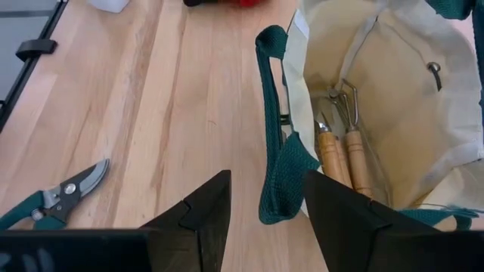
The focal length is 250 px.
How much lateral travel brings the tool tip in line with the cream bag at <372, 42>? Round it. Right: 5 inches.
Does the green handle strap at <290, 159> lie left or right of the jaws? Right.
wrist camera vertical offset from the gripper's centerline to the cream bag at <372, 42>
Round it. Up: 2 inches.
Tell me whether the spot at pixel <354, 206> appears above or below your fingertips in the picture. Below.
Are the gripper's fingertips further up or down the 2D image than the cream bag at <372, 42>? Down.
